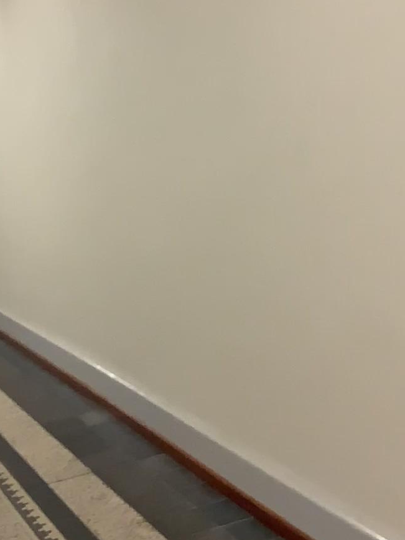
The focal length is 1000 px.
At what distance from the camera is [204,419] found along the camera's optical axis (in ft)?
13.4

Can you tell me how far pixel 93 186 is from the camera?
4.92 metres

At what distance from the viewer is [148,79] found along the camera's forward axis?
13.4ft

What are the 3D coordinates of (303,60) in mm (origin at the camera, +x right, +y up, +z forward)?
(304, 631, 2993)

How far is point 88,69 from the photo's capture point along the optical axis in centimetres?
475

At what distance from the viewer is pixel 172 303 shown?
13.9 feet

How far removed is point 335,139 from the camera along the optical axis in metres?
2.91

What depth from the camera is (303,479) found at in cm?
342

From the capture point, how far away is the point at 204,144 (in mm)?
3704

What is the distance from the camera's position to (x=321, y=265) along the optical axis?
10.1 feet
